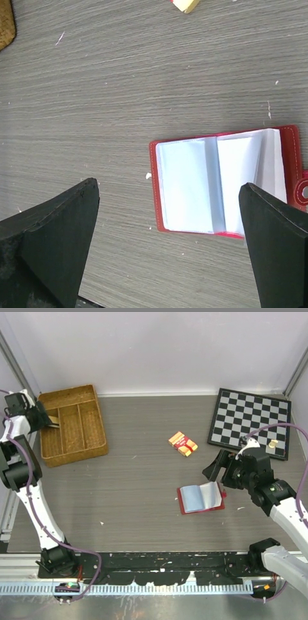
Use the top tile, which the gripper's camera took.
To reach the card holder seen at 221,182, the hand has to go right.
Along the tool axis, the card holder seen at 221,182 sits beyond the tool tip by 6.9cm.
